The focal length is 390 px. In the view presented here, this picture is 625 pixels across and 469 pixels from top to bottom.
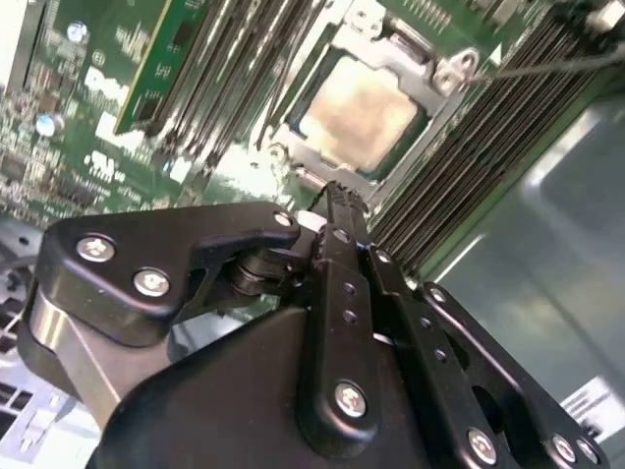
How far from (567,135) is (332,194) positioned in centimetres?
12.5

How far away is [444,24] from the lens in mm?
165

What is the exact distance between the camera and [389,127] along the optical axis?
0.588ft

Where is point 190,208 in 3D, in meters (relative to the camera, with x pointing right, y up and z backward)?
(-0.030, 0.006, -0.096)

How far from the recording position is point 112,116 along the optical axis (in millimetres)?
181

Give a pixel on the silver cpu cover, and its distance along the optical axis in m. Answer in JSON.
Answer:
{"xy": [415, 70], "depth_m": 0.169}

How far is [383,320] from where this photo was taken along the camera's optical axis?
0.102m

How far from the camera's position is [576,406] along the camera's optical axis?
0.424 feet

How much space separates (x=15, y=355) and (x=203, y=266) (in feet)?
0.646

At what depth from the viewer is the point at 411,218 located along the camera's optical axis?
0.210 metres

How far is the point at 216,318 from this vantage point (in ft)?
0.854

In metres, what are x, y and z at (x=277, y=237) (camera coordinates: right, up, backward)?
(-0.010, -0.001, -0.109)

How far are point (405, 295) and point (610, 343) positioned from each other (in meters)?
0.082

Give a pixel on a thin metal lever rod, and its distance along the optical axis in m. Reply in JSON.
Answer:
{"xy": [547, 66], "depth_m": 0.173}

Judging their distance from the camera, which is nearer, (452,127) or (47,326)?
(47,326)

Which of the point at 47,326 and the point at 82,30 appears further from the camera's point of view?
the point at 82,30

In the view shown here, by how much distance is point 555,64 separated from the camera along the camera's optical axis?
172 mm

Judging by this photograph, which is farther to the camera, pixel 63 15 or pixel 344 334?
pixel 63 15
